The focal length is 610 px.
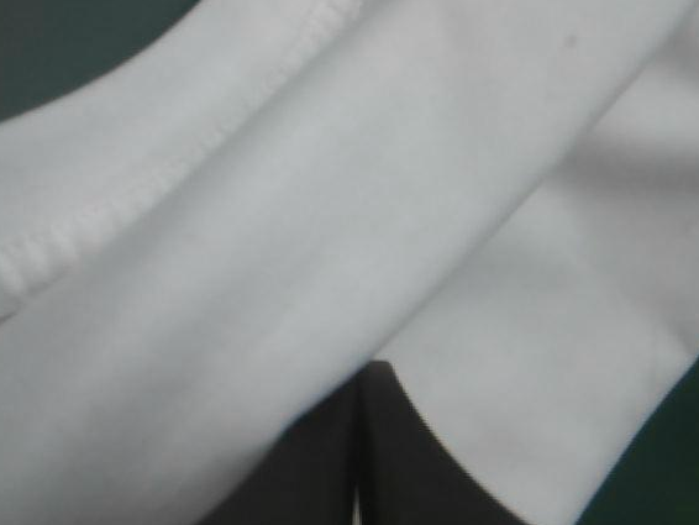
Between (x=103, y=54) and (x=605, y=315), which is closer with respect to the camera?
(x=103, y=54)

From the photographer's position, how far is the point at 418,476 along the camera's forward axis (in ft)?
0.26

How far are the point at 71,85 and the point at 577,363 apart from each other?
14.0 centimetres

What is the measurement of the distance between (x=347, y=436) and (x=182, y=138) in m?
0.06

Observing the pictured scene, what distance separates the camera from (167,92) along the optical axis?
4.55 inches

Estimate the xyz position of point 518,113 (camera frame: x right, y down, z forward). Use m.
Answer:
(0.035, -0.031, 0.127)

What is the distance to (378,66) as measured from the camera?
0.12 metres

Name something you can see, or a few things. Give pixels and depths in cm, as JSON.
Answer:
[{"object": "stitched hem", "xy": [151, 188], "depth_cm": 11.1}]

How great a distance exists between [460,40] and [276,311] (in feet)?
0.23

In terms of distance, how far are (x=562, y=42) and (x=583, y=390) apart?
0.09 meters

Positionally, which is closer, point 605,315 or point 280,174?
point 280,174

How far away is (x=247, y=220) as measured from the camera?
0.351 feet

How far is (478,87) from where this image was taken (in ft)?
0.41

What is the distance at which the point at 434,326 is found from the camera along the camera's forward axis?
153 mm

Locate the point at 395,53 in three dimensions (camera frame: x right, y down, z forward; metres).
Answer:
(0.009, -0.042, 0.121)

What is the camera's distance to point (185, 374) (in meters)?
0.10

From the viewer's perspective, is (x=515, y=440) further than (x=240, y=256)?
Yes

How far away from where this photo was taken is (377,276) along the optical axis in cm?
11.3
